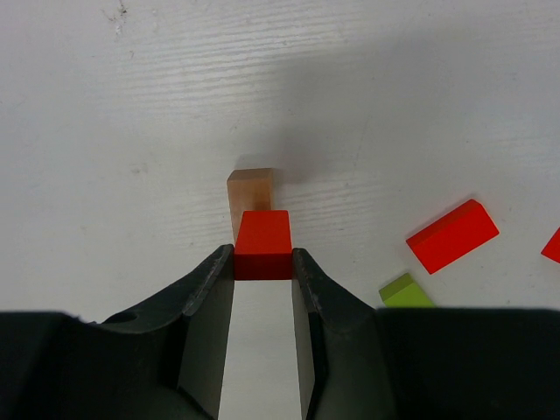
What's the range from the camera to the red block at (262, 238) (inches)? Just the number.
6.0
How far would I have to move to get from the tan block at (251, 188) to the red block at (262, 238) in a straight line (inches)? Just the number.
2.0
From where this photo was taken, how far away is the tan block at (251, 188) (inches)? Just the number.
7.7
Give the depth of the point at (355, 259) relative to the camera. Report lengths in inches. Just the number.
9.3
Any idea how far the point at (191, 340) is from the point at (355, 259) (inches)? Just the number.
7.1
